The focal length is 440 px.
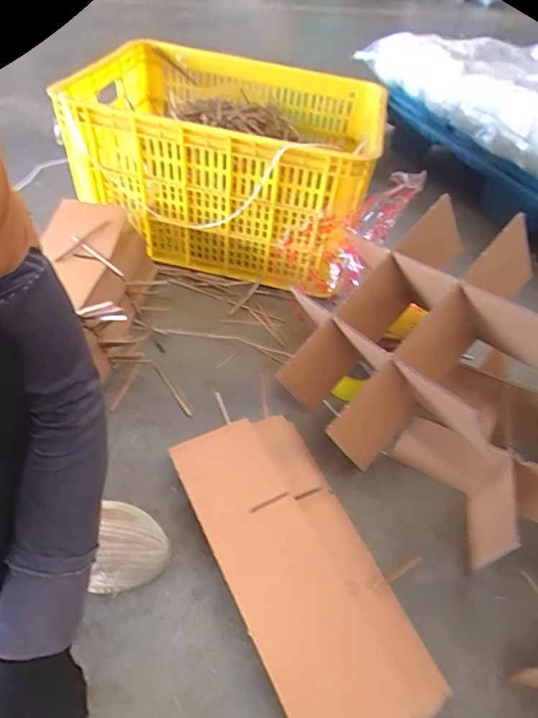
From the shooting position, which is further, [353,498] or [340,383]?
[340,383]

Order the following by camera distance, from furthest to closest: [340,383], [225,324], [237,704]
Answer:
[225,324], [340,383], [237,704]

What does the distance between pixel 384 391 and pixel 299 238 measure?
356mm

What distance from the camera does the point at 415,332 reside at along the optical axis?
2.384ft

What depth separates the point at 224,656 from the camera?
0.508 m

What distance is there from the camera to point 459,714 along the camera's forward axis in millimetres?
498

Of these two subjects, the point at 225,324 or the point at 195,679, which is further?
the point at 225,324

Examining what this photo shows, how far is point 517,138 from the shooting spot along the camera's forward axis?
867 millimetres

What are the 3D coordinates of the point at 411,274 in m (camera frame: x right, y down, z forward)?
(0.210, -0.125, 0.647)

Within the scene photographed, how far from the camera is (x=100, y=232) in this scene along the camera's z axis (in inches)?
29.65

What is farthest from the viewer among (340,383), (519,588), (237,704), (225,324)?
(225,324)

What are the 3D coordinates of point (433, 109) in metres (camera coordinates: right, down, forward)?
(0.383, -0.581, 1.022)

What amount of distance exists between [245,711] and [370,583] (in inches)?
7.72

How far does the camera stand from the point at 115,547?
1.751ft

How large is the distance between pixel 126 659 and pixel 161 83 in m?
1.052

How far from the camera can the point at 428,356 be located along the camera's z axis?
74.8 cm

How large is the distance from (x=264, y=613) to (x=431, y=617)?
22.9 cm

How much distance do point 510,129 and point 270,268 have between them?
0.577 metres

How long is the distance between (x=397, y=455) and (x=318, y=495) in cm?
16.1

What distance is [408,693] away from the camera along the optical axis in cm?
46.5

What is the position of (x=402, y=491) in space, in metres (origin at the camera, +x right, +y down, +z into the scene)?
(0.203, 0.201, 0.667)

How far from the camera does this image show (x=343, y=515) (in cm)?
61.1

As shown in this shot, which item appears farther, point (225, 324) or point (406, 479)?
point (225, 324)
